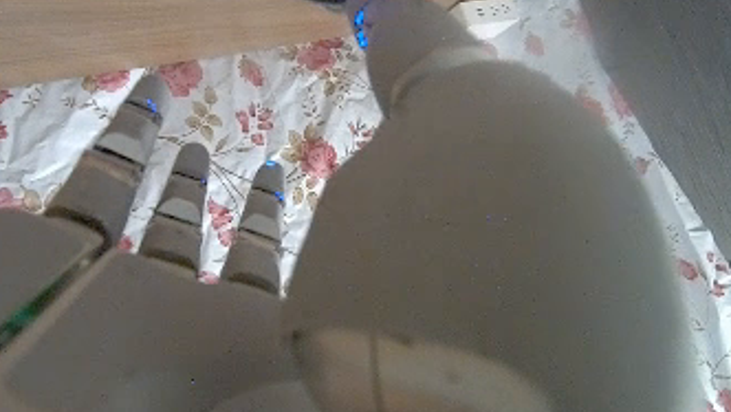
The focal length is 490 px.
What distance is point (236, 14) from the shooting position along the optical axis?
0.55 m

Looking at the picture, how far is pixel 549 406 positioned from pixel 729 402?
3.599ft

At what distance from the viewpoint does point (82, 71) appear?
0.52 meters

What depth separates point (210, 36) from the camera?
1.877 feet

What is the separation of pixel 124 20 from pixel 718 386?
105.8 centimetres

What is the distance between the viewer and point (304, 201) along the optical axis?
0.63 m

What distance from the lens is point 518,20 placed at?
3.049ft

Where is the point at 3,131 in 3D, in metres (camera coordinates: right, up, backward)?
(-0.391, 0.074, -0.484)

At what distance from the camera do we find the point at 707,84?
1737mm

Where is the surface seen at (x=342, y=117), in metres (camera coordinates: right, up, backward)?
(-0.037, 0.116, -0.687)

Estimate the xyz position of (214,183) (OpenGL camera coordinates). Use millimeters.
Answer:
(-187, 26, -583)

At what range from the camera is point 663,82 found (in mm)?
1816

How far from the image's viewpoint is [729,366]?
3.100 feet

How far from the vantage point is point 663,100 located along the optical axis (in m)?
1.83
